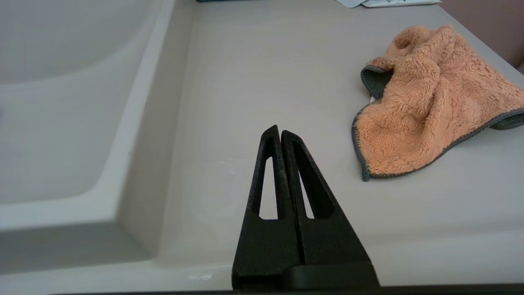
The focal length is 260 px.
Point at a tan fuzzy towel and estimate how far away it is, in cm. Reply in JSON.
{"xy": [434, 103], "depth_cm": 22.5}
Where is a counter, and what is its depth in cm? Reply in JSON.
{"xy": [286, 73], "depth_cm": 29.2}
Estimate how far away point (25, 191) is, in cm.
25.8
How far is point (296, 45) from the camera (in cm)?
32.2
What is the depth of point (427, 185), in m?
0.208
